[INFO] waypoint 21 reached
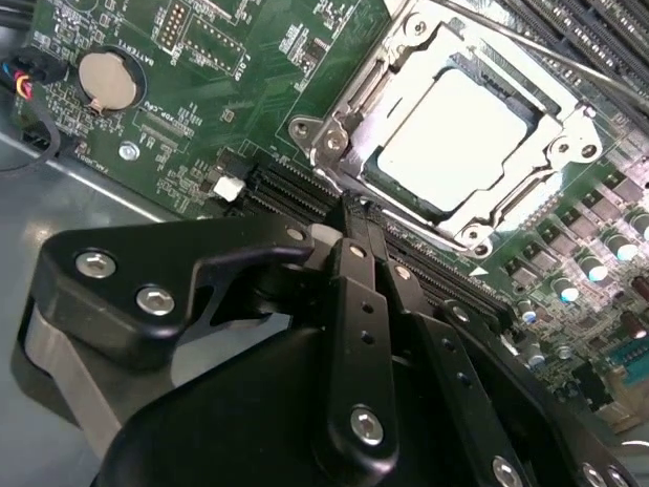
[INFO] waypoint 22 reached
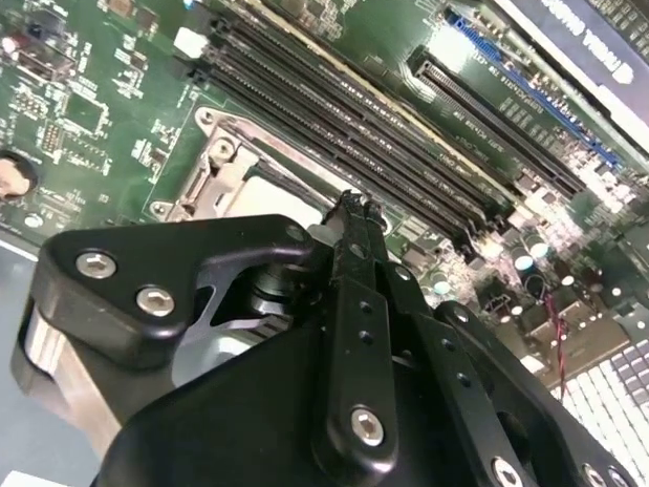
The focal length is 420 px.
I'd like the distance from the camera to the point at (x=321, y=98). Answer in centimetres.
16.5
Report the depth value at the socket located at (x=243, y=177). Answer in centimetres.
18.6
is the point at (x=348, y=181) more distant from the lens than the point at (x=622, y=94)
Yes.
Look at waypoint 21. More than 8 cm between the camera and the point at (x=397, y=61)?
Yes.
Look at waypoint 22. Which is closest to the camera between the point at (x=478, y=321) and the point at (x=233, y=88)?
point at (x=478, y=321)
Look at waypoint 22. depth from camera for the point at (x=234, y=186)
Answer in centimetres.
18.6
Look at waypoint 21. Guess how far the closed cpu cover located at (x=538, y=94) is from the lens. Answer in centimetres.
14.5
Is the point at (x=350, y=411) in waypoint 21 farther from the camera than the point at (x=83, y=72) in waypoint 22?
No.
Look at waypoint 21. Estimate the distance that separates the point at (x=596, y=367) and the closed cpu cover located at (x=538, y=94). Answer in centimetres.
15.7
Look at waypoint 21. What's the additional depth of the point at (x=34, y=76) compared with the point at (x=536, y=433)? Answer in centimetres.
4.7
